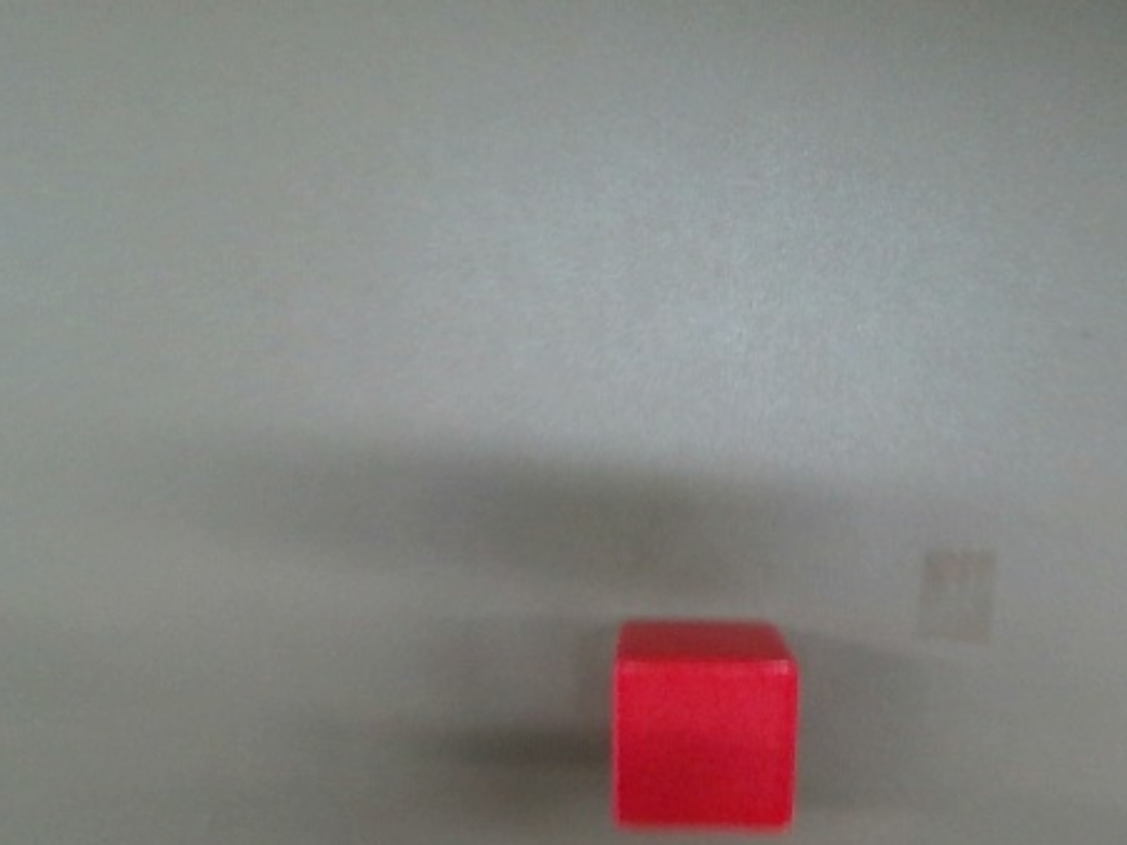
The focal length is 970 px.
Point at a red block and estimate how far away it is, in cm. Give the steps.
Pixel: (703, 691)
Endpoints: (613, 723), (795, 723)
Size in pixels = 795 - 613 = 182 px
Actual size ~ 4.9 cm
Depth = focal length * actual size / size in pixels = 970 * 4.9 / 182 = 26.1 cm
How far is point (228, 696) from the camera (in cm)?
31.1
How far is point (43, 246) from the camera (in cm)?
28.8
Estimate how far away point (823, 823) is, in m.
0.316
